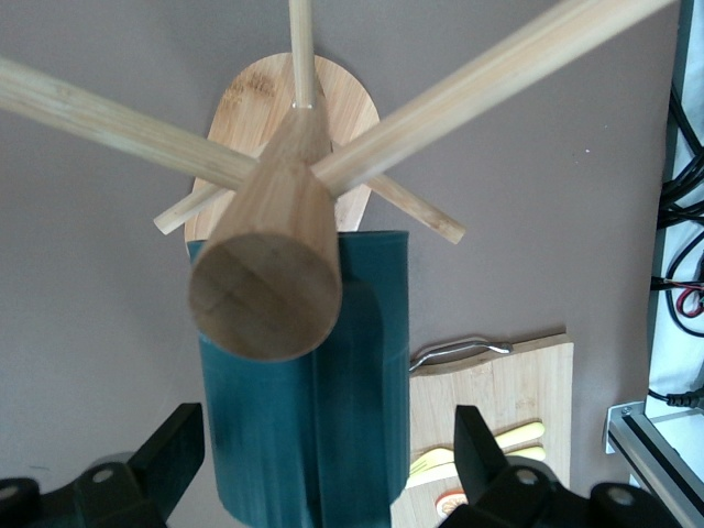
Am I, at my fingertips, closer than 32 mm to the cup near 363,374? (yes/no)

No.

